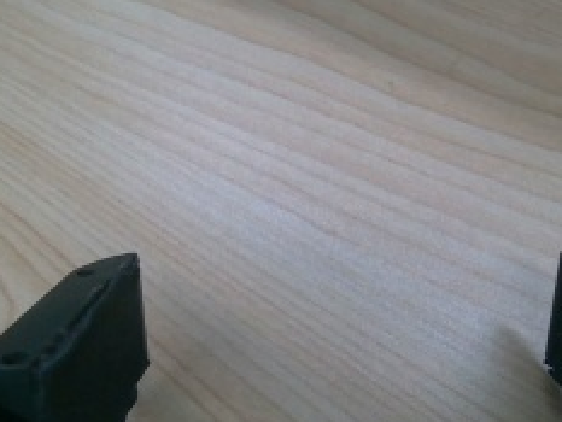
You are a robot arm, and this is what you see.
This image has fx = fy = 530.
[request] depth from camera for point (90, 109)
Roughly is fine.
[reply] I'd say 15 cm.
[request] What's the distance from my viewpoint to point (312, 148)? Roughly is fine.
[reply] I'd say 14 cm.
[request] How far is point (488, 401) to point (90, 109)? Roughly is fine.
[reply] That's roughly 12 cm.
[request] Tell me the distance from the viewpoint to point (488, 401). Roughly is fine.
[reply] Point (488, 401) sits about 10 cm away.
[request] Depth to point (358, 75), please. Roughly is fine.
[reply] 15 cm, roughly.
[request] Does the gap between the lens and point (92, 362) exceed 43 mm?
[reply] yes
